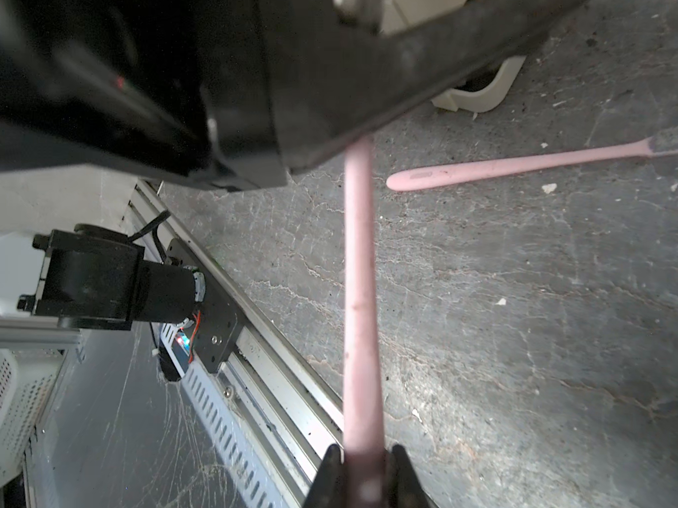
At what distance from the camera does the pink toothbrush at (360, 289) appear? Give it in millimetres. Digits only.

87

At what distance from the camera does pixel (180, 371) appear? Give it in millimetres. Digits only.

412

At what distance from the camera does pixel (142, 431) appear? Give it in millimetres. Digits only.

442

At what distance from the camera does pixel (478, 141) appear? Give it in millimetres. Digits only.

233

